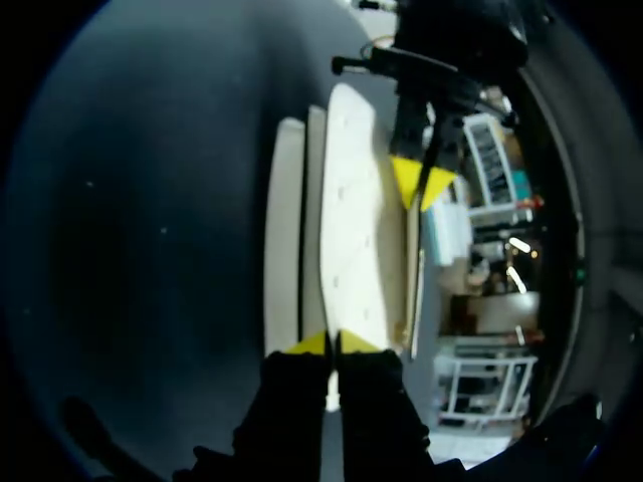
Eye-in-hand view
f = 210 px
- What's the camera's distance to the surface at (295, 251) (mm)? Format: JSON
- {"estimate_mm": 144}
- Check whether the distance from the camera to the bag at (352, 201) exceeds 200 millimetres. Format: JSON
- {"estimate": false}
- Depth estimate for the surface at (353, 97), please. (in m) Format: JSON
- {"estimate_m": 0.12}
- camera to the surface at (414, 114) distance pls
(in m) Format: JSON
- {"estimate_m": 0.12}
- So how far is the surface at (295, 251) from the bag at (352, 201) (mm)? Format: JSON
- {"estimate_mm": 51}
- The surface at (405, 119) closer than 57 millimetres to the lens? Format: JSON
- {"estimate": false}
